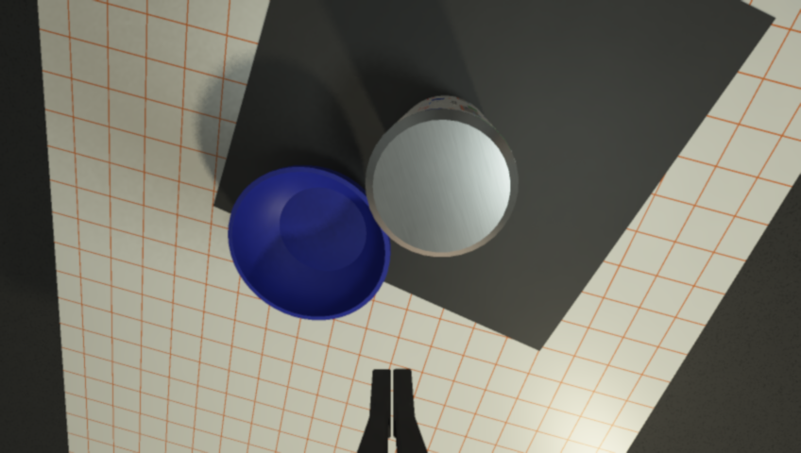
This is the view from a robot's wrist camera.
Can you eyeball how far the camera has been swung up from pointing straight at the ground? roughly 21 degrees
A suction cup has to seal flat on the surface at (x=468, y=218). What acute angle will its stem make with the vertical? roughly 0 degrees
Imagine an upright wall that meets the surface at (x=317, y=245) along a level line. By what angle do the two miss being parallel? roughly 90 degrees
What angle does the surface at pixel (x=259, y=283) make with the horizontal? roughly 81 degrees
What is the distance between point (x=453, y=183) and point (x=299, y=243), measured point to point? roughly 0.178 m
